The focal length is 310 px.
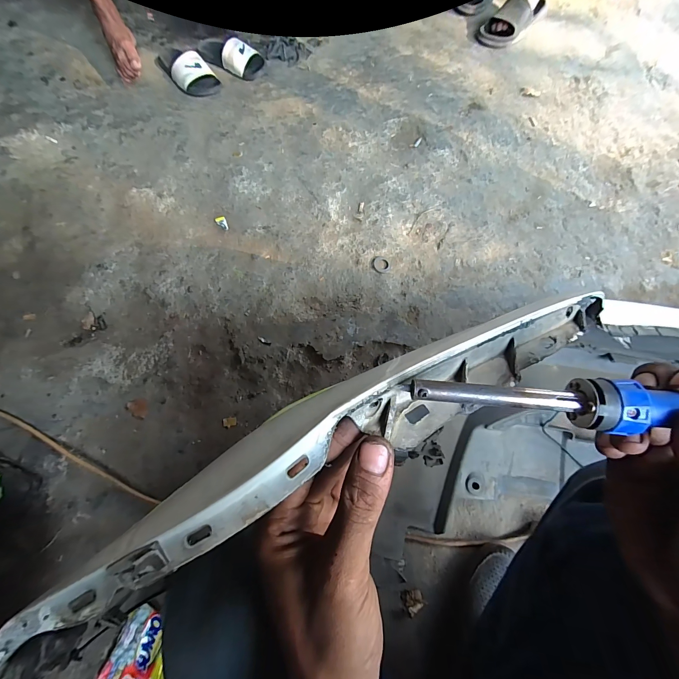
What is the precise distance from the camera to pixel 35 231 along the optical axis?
31.22 inches

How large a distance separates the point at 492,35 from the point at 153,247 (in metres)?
1.268

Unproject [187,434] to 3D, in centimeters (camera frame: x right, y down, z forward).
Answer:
(-31.0, 19.4, 64.0)

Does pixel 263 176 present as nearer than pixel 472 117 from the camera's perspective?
Yes

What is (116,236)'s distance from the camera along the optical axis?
798 millimetres

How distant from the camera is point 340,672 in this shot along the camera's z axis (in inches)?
5.48

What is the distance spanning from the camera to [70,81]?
0.955 m

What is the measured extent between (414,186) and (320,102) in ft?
1.324

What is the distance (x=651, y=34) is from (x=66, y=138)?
78.23 inches

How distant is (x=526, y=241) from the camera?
78.9 centimetres

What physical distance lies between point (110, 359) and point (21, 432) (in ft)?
0.631

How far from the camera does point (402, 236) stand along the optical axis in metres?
0.802

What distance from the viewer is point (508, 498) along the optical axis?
0.600 meters

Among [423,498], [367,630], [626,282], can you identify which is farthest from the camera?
[626,282]

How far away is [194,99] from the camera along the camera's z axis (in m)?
0.938

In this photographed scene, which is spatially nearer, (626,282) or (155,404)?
(155,404)

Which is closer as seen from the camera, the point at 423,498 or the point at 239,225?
the point at 423,498

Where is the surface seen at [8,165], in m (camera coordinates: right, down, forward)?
(-0.891, -0.469, 0.850)

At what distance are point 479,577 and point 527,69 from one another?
1418 mm

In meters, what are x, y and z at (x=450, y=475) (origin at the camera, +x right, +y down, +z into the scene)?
(0.216, 0.264, 0.603)

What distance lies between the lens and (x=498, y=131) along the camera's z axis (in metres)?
0.930

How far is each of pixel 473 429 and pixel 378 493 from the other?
52.9cm

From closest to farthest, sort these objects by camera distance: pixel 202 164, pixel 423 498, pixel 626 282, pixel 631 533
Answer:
pixel 631 533
pixel 423 498
pixel 626 282
pixel 202 164
